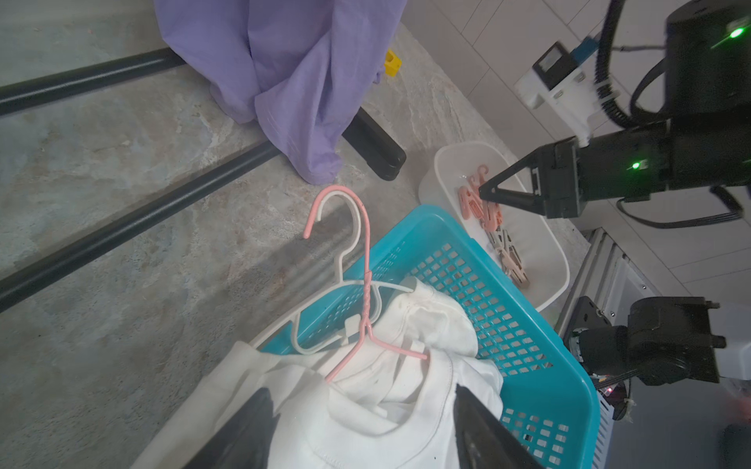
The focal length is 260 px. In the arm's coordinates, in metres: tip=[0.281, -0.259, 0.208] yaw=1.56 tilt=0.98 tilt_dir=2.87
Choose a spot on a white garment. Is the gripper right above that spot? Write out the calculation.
White garment: at (376, 419)
Spot straight below the gripper: (322, 390)
Error right in the image ≈ 0.046 m
Error up in the image ≈ -0.018 m
Image right, in the arm's axes = (cos(yaw), sin(yaw)) = (cos(1.56), sin(1.56)) = (0.011, 1.000)
Image up, in the arm's axes = (-sin(yaw), cos(yaw)) = (-1.000, 0.011)
Move = error right · image right + error up · image up = 0.046 · (0.011, 1.000) + (-0.018) · (-1.000, 0.011) = (0.019, 0.046) m
Goal = tip + move = (0.281, -0.259) + (0.019, 0.046) = (0.300, -0.213) m
Length of the move = √(0.019² + 0.046²) = 0.050 m
Lined up (within 0.02 m)? 0.050 ≥ 0.02, so no
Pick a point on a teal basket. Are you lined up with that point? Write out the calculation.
Teal basket: at (551, 407)
Spot straight below the gripper: (322, 390)
Error right in the image ≈ 0.256 m
Error up in the image ≈ -0.018 m
Image right, in the arm's axes = (cos(yaw), sin(yaw)) = (cos(1.56), sin(1.56)) = (0.011, 1.000)
Image up, in the arm's axes = (-sin(yaw), cos(yaw)) = (-1.000, 0.011)
Move = error right · image right + error up · image up = 0.256 · (0.011, 1.000) + (-0.018) · (-1.000, 0.011) = (0.021, 0.256) m
Goal = tip + move = (0.281, -0.259) + (0.021, 0.256) = (0.302, -0.003) m
Length of the move = √(0.021² + 0.256²) = 0.257 m
Lined up (within 0.02 m)? 0.257 ≥ 0.02, so no
